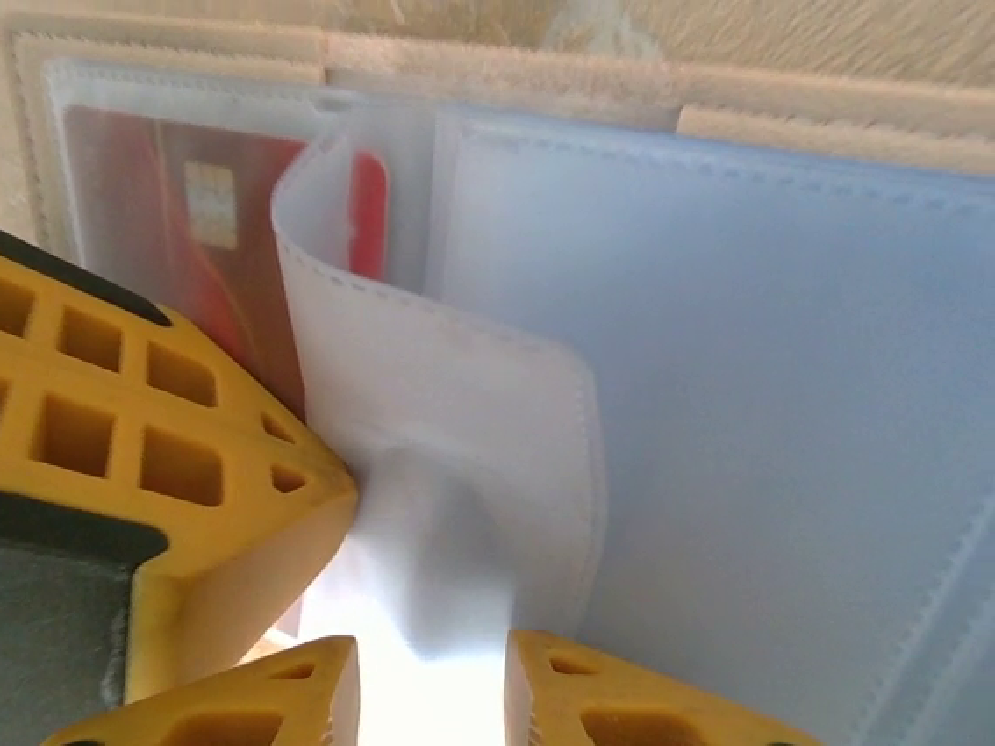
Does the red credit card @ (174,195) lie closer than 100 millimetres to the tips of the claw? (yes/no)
Yes.

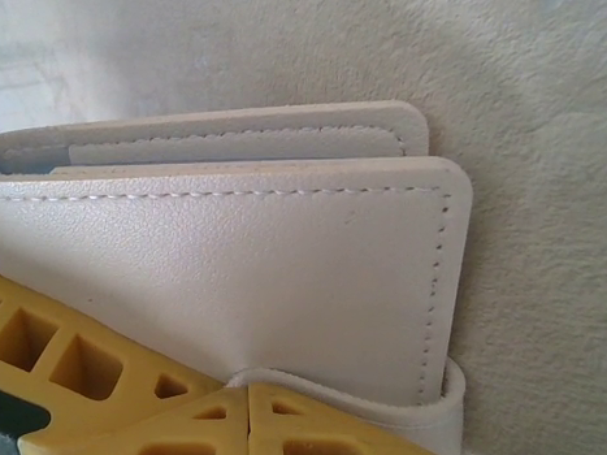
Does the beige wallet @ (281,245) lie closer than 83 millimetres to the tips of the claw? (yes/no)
Yes.

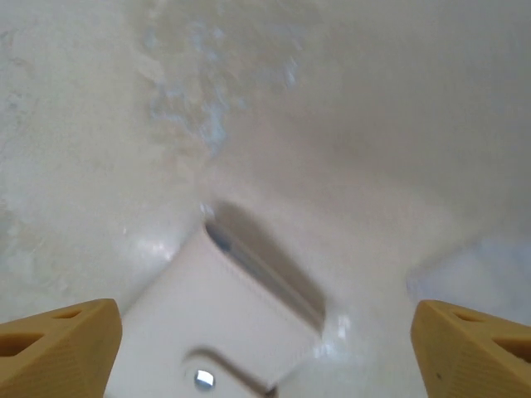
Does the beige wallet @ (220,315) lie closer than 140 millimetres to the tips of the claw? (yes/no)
Yes.

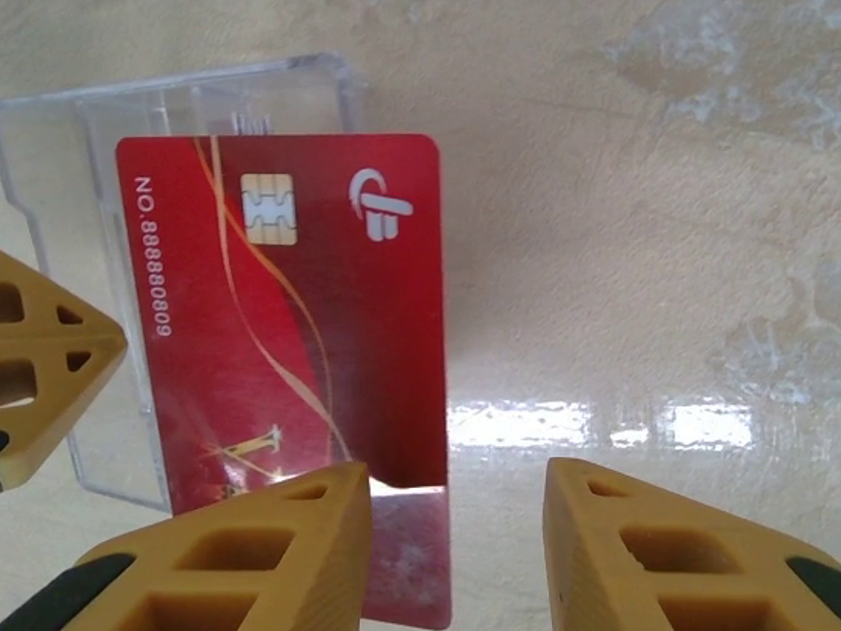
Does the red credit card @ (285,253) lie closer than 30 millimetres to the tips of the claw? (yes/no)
No.

